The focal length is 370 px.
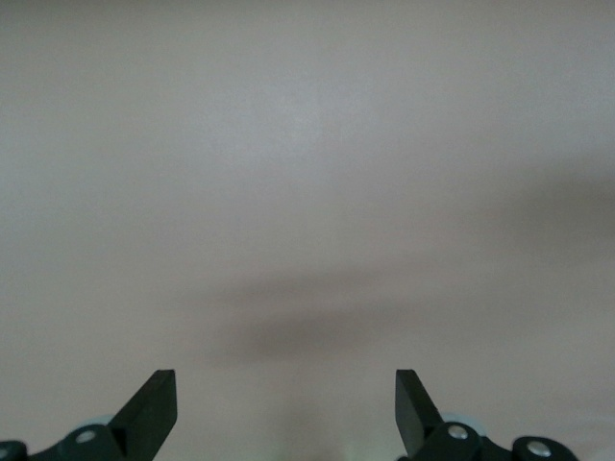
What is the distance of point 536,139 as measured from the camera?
1.999ft

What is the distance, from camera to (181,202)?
24.16 inches

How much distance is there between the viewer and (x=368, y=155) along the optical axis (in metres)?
0.608

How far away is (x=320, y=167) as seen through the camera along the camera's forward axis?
60.9 centimetres

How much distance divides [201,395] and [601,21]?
907 mm

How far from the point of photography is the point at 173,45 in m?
0.576

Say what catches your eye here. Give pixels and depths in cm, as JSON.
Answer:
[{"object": "plain table", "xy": [307, 191], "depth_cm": 61.5}]

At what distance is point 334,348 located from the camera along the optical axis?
65.7cm

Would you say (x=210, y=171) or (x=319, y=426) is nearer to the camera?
(x=210, y=171)

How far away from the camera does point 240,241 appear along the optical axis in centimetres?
62.5

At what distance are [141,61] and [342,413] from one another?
27.01 inches

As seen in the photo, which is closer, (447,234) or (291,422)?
(447,234)

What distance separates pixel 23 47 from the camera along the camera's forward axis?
0.573 m

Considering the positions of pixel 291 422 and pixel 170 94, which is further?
pixel 291 422

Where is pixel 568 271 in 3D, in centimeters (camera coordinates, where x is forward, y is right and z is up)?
(64.4, 45.0, -6.4)

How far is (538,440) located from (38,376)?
0.799 meters

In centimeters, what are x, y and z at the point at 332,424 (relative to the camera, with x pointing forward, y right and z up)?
(67.9, 4.1, -34.7)

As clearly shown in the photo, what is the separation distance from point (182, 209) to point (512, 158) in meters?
0.554
